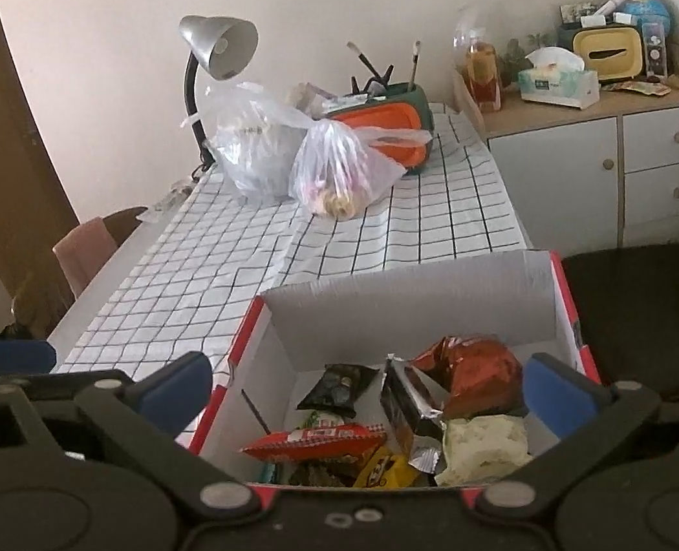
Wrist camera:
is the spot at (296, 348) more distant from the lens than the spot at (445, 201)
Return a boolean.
False
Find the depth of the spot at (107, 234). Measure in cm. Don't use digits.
One hundred nine centimetres
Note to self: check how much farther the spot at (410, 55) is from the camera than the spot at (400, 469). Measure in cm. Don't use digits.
Seventy-six centimetres
